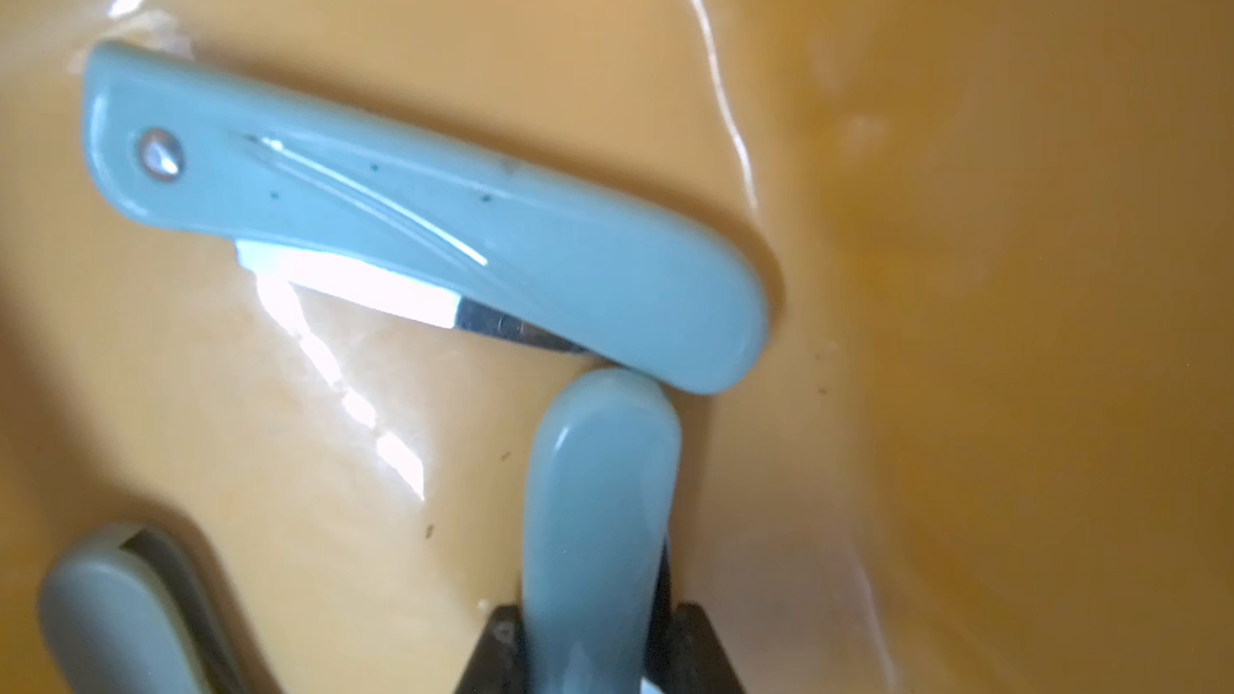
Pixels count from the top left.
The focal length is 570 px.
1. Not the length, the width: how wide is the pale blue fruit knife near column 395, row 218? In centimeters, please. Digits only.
2.5
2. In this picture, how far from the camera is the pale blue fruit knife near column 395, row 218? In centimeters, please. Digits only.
7.3
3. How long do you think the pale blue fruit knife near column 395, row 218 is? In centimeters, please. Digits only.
9.1
